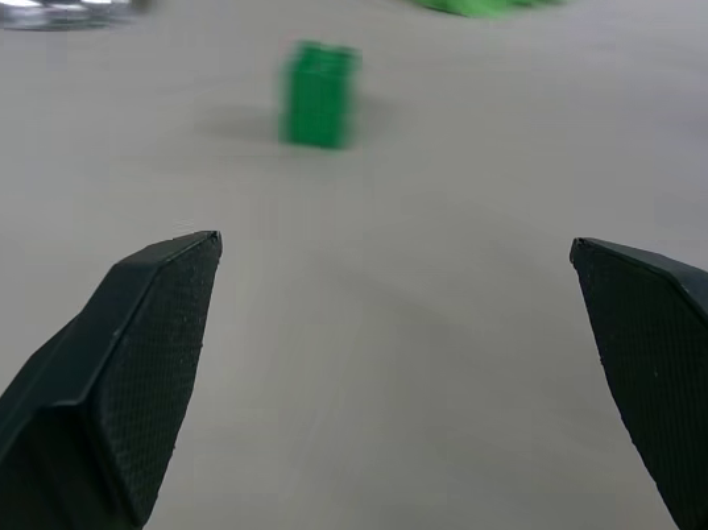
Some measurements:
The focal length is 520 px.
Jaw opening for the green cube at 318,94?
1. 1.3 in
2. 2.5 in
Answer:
1
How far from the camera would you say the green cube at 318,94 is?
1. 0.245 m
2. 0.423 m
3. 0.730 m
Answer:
1
